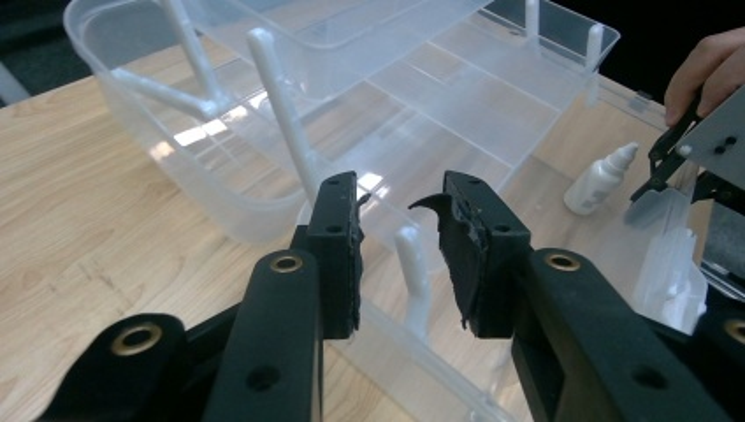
Hey, how wide's the small white bottle at [600, 176]? Looks like 1.1 inches.
What is the distance between the camera and the small white bottle at [600, 176]? I'd say 13.5 inches.
How far does the small white bottle at [600, 176] extend at its longest? Probably 3.5 inches.
